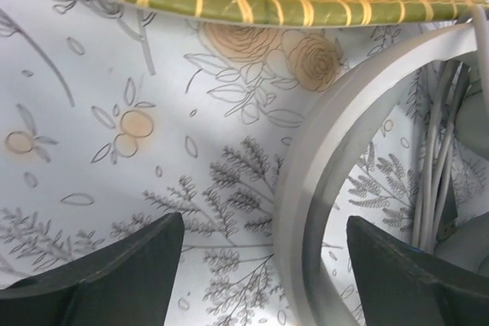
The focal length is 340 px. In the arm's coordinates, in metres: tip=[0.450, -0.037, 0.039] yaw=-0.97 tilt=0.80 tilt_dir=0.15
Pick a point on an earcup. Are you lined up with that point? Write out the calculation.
Earcup: at (474, 132)
Going straight down, the gripper lands at: (263, 223)
Offset right in the picture ≈ 0.116 m
Offset up in the picture ≈ 0.040 m
Picture right, in the arm's axes = (cos(yaw), sin(yaw)) = (cos(-0.97), sin(-0.97)) = (0.565, -0.825)
Picture up, in the arm's axes = (-sin(yaw), cos(yaw)) = (0.825, 0.565)
Move = offset right × picture right + offset up × picture up = 0.116 × (0.565, -0.825) + 0.040 × (0.825, 0.565) = (0.099, -0.073) m
New position = tip + move = (0.450, -0.037) + (0.099, -0.073) = (0.549, -0.110) m
Length of the move = √(0.099² + (-0.073)²) = 0.123 m
Lined up (within 0.02 m)? 0.123 ≥ 0.02, so no
